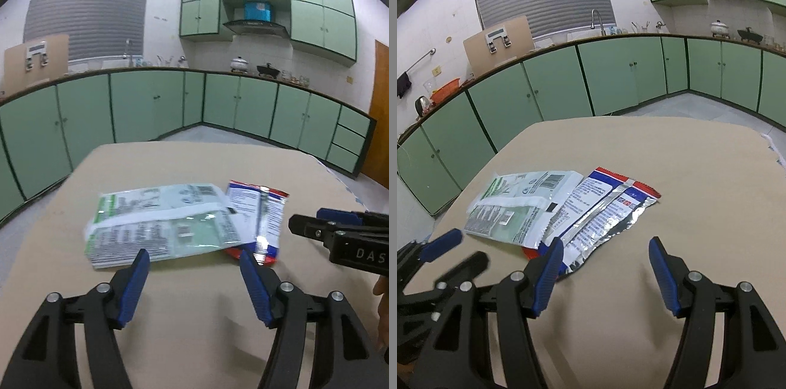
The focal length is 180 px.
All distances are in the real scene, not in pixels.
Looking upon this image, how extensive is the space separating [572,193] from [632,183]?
6.5cm

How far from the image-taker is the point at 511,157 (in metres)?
0.346

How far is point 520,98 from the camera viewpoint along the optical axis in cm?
114.6

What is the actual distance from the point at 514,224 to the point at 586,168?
0.399 ft

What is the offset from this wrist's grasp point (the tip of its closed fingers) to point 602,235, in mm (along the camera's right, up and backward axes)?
(-2, 0, -36)

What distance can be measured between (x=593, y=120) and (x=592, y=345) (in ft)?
1.243

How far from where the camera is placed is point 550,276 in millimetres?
91

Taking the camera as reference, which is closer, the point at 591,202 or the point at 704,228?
the point at 704,228

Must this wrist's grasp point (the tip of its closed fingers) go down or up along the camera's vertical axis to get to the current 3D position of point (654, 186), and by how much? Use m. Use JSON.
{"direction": "up", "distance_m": 0.047}

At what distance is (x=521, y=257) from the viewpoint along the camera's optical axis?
17.5 cm

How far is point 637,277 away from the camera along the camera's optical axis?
0.441ft

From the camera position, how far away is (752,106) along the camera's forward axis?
3.712 feet

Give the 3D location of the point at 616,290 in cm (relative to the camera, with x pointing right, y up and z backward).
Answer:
(1.8, -7.7, -13.2)

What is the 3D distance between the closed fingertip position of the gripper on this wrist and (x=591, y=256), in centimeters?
3.8

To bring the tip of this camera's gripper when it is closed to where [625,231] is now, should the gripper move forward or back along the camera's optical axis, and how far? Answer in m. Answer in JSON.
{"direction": "forward", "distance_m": 0.041}

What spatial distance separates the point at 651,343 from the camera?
0.308 ft

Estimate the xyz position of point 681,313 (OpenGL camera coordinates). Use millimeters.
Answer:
(37, -50, -58)

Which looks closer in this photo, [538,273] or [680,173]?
[538,273]

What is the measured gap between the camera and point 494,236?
18.7cm

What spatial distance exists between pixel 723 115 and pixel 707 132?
61.39 inches

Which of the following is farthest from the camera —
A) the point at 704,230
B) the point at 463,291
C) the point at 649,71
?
the point at 649,71

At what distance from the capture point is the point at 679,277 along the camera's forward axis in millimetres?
75

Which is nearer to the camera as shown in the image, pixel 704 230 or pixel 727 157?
pixel 704 230

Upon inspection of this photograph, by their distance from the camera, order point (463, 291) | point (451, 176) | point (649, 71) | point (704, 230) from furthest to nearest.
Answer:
1. point (649, 71)
2. point (451, 176)
3. point (704, 230)
4. point (463, 291)

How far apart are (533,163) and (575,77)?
1263 millimetres

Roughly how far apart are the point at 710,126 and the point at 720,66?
73.94 inches

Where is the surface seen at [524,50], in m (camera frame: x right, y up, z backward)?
(-0.572, 1.154, -1.072)
